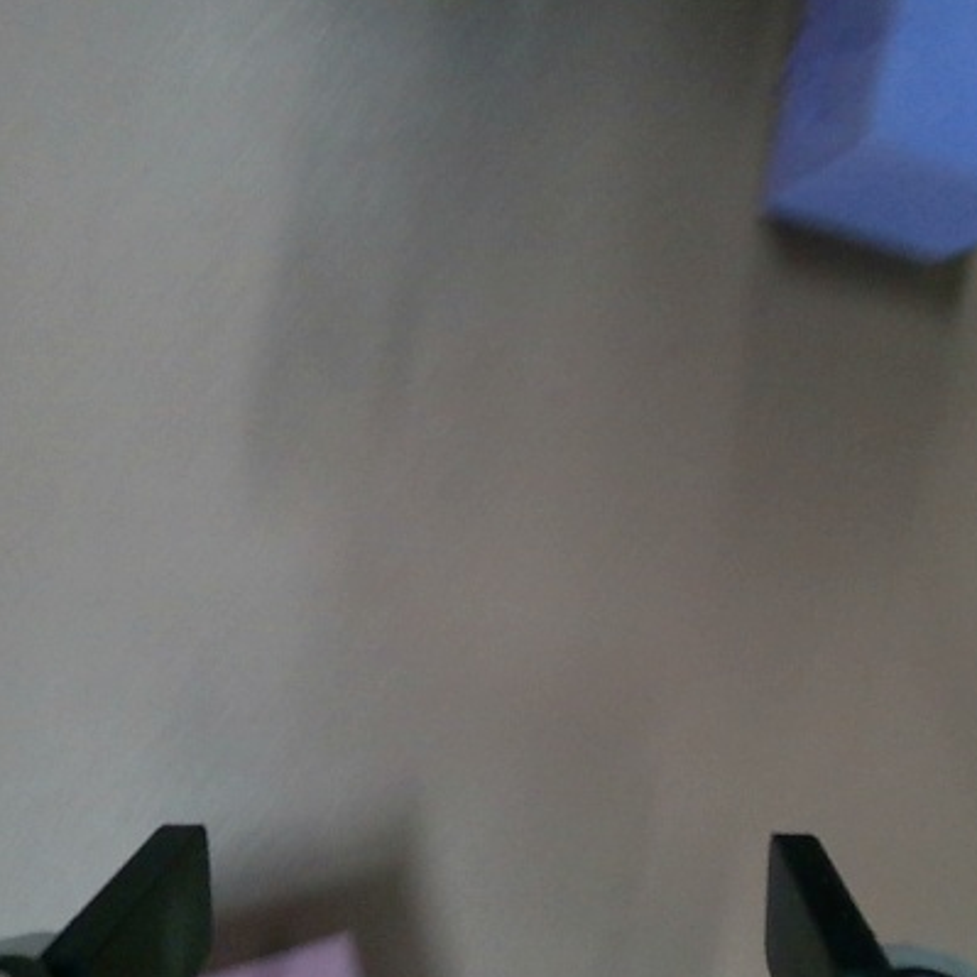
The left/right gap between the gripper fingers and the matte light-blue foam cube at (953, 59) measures 102 millimeters to the right.
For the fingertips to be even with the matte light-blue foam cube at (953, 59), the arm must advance 66 millimeters.
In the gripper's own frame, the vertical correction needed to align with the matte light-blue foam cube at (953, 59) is 163 millimeters up.
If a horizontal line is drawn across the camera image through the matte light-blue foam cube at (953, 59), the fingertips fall below it.
